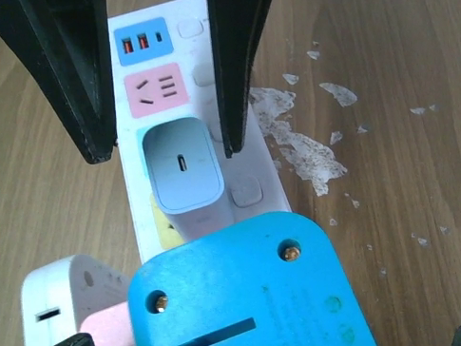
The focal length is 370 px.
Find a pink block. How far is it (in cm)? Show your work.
Pixel: (155, 90)
Edges: (128, 98), (183, 82)
Size in the image = sqrt((183 - 128)^2 + (98 - 82)^2) = 57 px
Actual size: about 3.3 cm
Distance = focal length * actual size / size in the image = 370 * 3.3 / 57 = 21.4 cm
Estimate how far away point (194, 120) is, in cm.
15.6
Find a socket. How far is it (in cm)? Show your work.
Pixel: (144, 41)
Edges: (116, 48), (169, 34)
Size in the image = sqrt((169 - 116)^2 + (48 - 34)^2) = 55 px
Actual size: about 3.4 cm
Distance = focal length * actual size / size in the image = 370 * 3.4 / 55 = 22.9 cm
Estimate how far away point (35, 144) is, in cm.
24.5
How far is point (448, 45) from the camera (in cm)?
26.2
